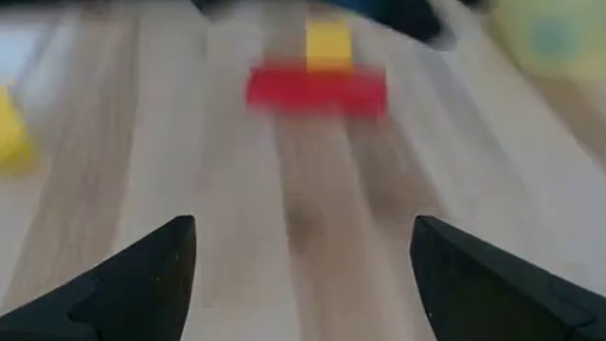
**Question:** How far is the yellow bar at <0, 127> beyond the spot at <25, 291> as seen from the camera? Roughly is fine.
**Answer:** 6 cm

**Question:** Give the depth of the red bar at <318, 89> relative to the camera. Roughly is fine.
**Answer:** 29 cm

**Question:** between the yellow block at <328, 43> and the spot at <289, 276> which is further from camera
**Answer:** the yellow block at <328, 43>

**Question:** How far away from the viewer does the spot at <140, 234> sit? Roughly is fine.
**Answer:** 22 cm

